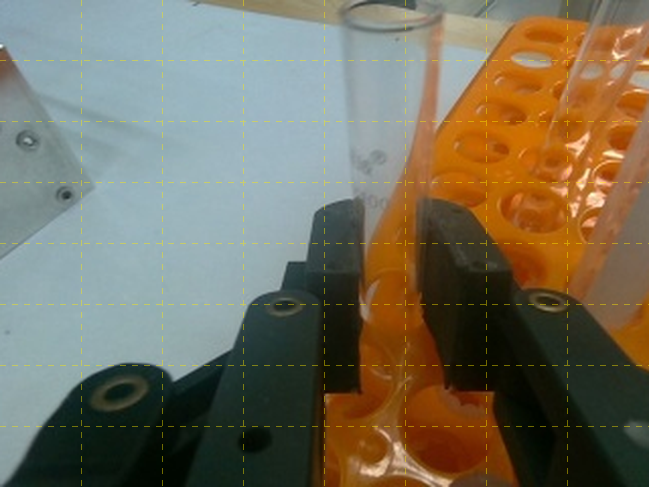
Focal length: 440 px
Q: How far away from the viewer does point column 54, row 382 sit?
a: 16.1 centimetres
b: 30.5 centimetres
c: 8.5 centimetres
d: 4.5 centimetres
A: a
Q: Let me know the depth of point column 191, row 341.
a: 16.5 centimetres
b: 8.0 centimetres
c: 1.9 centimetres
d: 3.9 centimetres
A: a
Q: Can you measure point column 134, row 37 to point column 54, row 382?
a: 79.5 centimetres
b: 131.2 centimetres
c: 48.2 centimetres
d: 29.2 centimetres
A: d
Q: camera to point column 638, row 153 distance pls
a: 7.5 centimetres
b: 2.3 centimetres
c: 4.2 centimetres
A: a
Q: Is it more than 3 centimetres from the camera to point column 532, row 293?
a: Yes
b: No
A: a
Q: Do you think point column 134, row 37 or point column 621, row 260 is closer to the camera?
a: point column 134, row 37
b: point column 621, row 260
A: b
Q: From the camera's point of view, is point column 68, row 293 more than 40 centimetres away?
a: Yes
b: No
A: b
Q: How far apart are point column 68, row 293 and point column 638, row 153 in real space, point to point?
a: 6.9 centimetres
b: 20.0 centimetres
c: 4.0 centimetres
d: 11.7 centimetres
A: b
